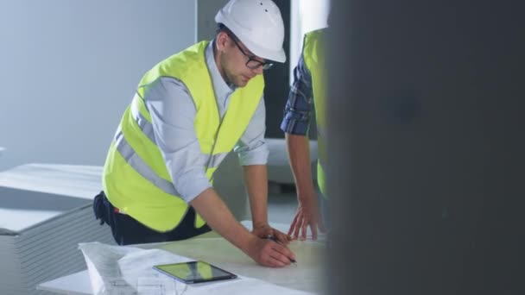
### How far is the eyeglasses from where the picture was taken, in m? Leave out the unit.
3.47

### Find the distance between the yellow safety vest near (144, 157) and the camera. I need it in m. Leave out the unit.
3.60

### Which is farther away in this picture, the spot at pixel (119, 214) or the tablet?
spot at pixel (119, 214)

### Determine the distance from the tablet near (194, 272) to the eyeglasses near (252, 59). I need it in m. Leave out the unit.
0.77

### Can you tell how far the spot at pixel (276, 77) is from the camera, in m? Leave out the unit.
4.74

